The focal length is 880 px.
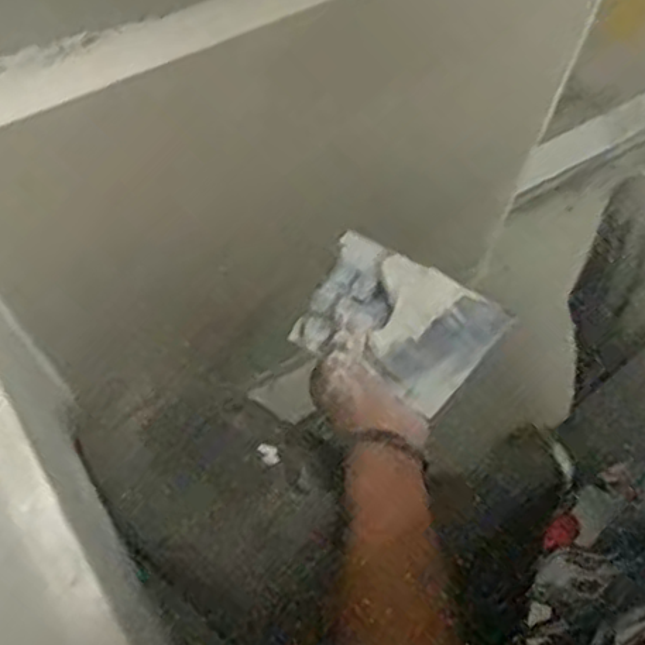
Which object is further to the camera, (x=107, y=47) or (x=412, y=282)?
(x=412, y=282)

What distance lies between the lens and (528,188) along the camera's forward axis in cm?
114.8

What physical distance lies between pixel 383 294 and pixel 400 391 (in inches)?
2.94

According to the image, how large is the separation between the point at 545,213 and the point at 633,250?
460mm

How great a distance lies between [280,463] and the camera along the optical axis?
58.3 cm

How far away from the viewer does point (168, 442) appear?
589mm

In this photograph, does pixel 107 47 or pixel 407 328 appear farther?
pixel 407 328

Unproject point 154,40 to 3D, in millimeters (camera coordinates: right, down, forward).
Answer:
(-96, -162, 500)

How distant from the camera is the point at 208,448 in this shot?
0.59 meters

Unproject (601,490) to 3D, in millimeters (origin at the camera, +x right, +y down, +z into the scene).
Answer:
(182, 109, 570)

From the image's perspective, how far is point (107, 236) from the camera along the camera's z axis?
796 mm

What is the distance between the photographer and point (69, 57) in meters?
0.48

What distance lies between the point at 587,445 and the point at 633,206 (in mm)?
223

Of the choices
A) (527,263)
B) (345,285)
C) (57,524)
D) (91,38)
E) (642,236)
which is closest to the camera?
(57,524)

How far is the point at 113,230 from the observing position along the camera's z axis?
79.8cm

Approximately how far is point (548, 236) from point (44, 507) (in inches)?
34.55

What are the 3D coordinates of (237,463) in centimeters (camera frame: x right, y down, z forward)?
(-5.5, 9.2, 58.2)

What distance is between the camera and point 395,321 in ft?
2.05

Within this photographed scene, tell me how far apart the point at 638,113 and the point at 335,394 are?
33.10 inches

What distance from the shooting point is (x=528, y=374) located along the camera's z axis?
3.455 feet

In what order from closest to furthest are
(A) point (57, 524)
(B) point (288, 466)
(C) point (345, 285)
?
(A) point (57, 524) → (B) point (288, 466) → (C) point (345, 285)

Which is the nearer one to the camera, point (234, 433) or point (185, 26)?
point (185, 26)

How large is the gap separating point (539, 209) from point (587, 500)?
2.162 ft
